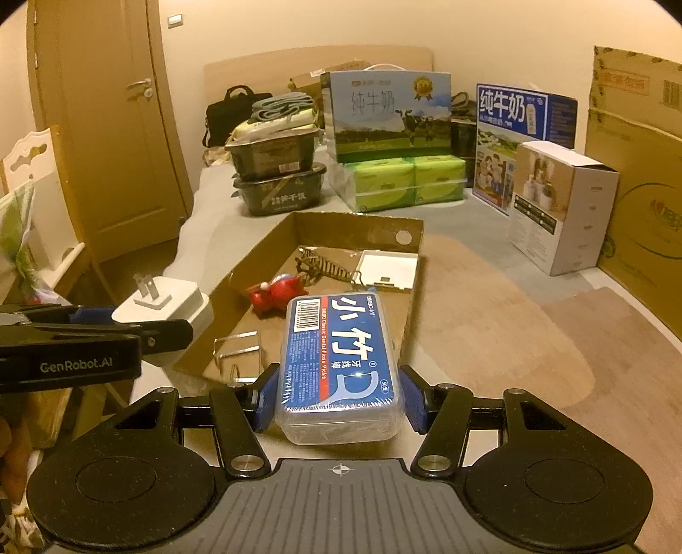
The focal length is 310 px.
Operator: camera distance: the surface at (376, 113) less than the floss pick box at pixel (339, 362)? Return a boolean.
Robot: false
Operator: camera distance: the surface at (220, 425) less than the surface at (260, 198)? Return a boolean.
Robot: true
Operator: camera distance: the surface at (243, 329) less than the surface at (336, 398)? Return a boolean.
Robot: false
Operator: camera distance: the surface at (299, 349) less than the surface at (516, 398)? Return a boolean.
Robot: false
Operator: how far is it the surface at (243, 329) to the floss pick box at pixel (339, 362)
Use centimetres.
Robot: 27.4
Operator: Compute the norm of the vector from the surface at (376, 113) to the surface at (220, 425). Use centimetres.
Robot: 65.0
